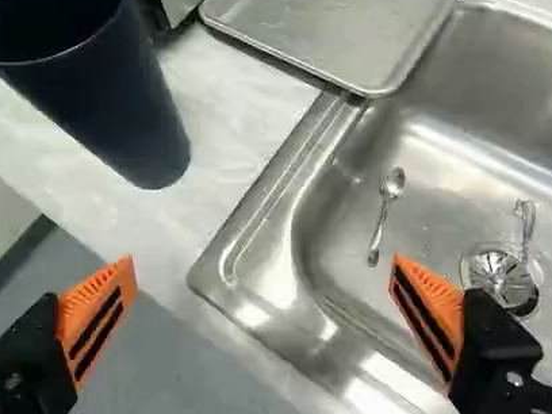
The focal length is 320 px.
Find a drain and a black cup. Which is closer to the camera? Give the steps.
Drain: at (493, 267), depth ≈ 46.7 cm
Black cup: at (53, 23), depth ≈ 20.9 cm
Comparison: 20.9 < 46.7
Answer: black cup
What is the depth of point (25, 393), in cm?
9.9
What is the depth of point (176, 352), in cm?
105.6
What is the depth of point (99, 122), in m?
0.20
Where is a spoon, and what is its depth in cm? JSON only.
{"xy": [393, 181], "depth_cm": 50.4}
